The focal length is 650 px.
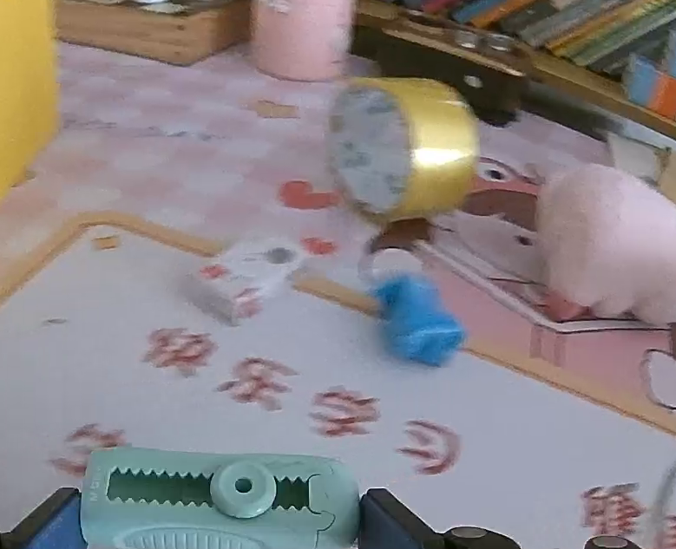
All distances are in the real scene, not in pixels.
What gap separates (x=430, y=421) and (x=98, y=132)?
0.968ft

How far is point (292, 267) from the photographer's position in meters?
0.30

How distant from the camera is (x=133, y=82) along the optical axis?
48.9 cm

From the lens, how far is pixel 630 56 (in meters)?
0.58

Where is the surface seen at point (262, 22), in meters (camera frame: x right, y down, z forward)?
(-0.057, -0.214, 0.518)

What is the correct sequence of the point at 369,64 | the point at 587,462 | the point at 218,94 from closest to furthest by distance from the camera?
the point at 587,462, the point at 218,94, the point at 369,64

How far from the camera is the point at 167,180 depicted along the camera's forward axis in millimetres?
373

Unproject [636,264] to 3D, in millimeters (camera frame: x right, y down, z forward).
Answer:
(154, -9, 309)

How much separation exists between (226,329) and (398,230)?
0.13 m

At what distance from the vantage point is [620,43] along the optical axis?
0.59 m

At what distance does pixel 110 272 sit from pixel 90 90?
235mm

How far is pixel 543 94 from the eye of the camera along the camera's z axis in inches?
23.65

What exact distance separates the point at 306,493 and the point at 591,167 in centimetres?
26.5

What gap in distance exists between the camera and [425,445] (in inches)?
9.88

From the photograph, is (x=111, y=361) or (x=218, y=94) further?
(x=218, y=94)

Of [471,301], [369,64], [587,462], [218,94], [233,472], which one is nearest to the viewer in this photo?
[233,472]

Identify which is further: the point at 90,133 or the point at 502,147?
the point at 502,147

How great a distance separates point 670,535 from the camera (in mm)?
234

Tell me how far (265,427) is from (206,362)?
0.04 m

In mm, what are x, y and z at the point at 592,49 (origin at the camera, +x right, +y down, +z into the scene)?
(269, -234, 608)

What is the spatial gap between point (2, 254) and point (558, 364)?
0.932 feet

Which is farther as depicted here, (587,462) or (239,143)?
(239,143)

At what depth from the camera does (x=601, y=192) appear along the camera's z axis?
1.026ft
